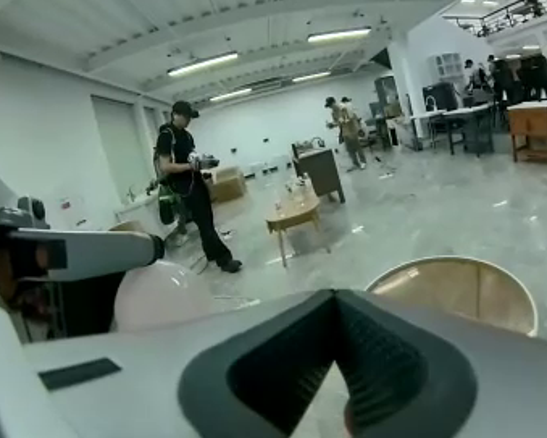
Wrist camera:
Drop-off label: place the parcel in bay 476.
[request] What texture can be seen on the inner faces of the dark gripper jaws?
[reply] They have a fine, bumpy, grid-like texture.
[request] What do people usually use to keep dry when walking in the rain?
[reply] An umbrella
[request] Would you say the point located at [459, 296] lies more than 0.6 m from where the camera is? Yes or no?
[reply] yes
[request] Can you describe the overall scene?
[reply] This is a large, bright indoor space with white walls, ceiling lights and a shiny floor. Several people are standing around, with tables and other furniture spread about the room. Part of a gripper fills the bottom of the view.
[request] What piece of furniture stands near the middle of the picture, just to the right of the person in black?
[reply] A small wooden table
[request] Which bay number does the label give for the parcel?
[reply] The label says bay 476.
